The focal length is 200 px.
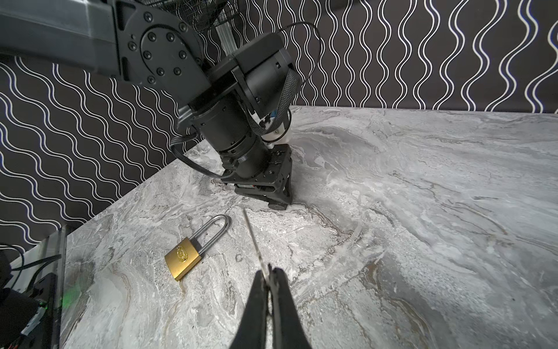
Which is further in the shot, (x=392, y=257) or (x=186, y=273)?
(x=186, y=273)

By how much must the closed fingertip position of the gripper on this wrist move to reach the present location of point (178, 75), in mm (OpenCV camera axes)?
(-77, -126, 74)

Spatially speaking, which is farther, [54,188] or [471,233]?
[54,188]

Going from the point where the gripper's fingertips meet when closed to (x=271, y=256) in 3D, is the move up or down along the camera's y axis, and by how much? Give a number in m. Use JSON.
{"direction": "down", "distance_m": 0.067}

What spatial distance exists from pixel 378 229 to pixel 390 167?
0.399 feet

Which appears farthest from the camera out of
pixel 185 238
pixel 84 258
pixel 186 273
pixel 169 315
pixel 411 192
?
pixel 84 258

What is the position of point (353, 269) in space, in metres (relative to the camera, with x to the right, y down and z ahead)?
(0.102, 0.112, 0.233)

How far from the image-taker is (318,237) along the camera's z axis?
0.278 metres

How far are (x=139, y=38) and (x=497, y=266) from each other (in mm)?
379

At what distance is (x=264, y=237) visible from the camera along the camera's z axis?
31.0cm

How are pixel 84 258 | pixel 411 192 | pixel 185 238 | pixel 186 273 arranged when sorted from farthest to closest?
pixel 84 258
pixel 185 238
pixel 186 273
pixel 411 192

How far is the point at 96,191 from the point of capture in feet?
1.911

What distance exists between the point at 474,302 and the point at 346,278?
11.1 centimetres

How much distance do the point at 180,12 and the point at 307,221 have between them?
2.356ft

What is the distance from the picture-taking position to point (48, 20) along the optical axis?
0.138 meters

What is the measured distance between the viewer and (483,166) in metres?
0.278

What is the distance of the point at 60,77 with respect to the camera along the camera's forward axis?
1.585 ft

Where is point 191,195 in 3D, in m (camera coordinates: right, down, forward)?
(-0.183, 0.059, 0.462)

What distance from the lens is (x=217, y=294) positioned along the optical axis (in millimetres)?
266

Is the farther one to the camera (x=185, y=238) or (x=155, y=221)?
(x=155, y=221)

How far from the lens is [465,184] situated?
0.876 feet

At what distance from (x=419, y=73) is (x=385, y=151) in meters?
0.212

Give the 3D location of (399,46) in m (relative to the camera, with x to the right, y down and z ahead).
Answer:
(0.288, -0.254, 0.429)

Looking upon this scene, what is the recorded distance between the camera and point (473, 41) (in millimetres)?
353

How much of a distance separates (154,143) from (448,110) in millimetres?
798

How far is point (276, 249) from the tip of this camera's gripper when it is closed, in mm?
202

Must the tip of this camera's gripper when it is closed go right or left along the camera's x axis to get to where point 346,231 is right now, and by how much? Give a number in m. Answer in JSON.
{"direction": "right", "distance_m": 0.110}
